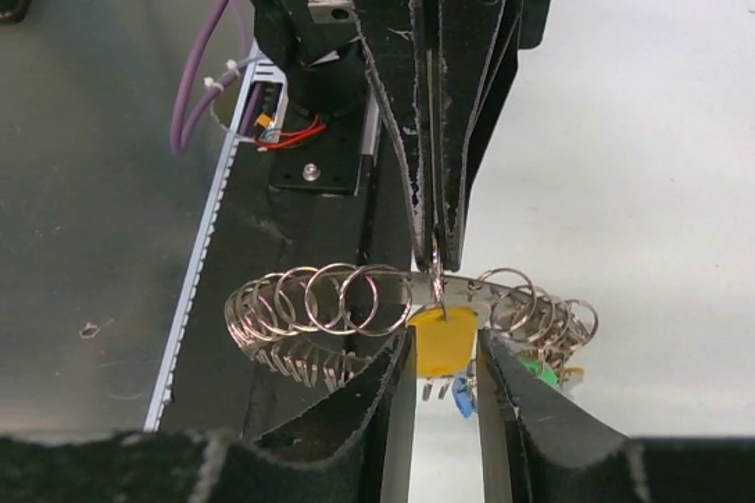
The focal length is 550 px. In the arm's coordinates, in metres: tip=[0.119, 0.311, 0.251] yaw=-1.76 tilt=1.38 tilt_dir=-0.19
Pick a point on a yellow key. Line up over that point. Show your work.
Yellow key: pixel (446, 341)
Spot straight below the gripper: (443, 378)
Offset right in the picture ~ 0.001 m
Offset up in the picture ~ 0.010 m
Picture right, in the arm's axes = (cos(yaw), sin(yaw)) = (cos(-1.76), sin(-1.76)) = (-0.188, -0.982)
Picture up, in the arm's axes = (-sin(yaw), cos(yaw)) = (0.982, -0.188)
Move = offset right * picture right + offset up * picture up = 0.001 * (-0.188, -0.982) + 0.010 * (0.982, -0.188) = (0.010, -0.003) m
New position = tip + move = (0.119, 0.311) + (0.010, -0.003) = (0.129, 0.308) m
Distance to move = sqrt(0.010**2 + (-0.003)**2) = 0.010 m
Lined up already (within 0.02 m)? 0.010 < 0.02, so yes
